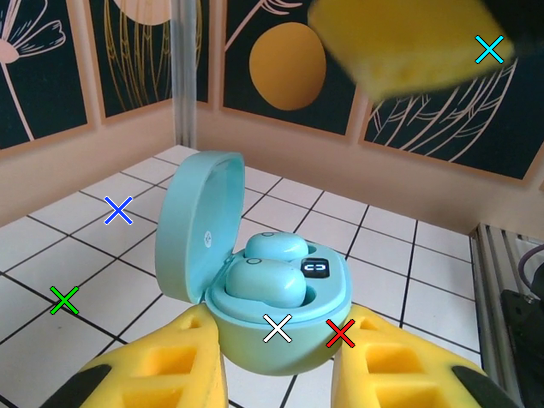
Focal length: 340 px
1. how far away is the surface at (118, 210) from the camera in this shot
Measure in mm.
596 mm
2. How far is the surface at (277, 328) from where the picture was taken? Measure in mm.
74 mm
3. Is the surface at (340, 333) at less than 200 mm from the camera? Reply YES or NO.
YES
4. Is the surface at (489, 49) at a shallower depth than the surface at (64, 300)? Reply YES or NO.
YES
